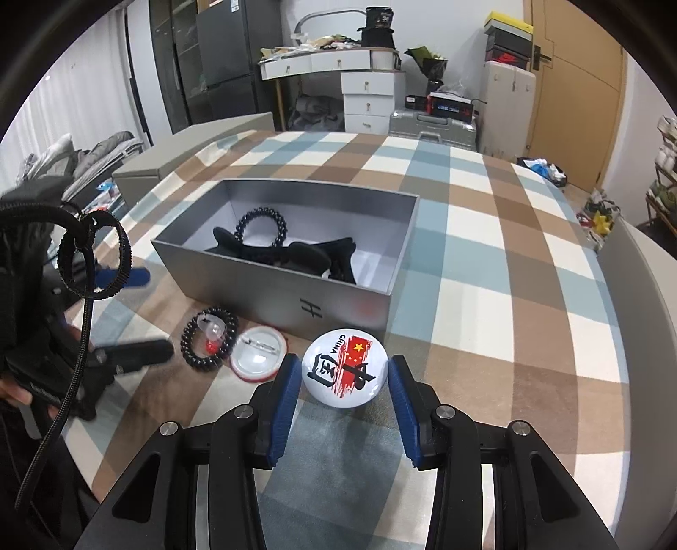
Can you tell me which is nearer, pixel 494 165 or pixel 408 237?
pixel 408 237

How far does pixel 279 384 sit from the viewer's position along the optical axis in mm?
93

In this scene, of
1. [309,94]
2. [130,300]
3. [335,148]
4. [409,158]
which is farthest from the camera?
[309,94]

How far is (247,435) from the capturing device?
2.69 inches

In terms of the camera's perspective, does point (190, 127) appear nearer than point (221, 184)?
No

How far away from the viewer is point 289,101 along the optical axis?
1.66 meters

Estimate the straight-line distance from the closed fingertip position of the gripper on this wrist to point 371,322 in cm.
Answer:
2.5

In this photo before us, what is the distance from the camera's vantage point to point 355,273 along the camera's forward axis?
0.21 metres

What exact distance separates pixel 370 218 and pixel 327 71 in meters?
1.68

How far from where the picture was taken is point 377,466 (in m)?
0.12

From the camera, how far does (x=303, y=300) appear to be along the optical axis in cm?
13.8

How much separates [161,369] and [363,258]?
0.621 ft

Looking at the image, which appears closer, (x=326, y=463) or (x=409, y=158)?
(x=326, y=463)

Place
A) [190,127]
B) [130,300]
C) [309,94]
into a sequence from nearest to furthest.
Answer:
[130,300], [190,127], [309,94]

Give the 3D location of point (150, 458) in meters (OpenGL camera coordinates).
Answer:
(-0.057, -0.048, -0.048)

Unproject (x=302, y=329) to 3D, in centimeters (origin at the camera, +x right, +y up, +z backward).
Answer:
(-2.8, -2.3, -16.5)

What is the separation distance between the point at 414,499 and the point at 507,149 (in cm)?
166.3

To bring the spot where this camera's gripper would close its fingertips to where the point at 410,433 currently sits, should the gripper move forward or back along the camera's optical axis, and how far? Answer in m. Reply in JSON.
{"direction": "back", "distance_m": 0.054}

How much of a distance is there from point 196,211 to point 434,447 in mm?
236

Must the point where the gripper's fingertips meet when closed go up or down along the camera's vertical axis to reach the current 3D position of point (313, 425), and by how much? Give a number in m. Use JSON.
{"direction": "down", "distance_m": 0.039}

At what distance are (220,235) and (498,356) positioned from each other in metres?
0.23

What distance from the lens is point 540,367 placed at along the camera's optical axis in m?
0.15

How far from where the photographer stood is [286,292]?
138 mm

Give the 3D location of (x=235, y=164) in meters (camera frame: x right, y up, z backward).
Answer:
(-0.204, 0.240, -0.410)

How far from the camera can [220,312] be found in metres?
0.18

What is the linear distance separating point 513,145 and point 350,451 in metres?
1.66

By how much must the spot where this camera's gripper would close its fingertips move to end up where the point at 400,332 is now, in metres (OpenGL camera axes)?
(0.036, 0.010, -0.046)
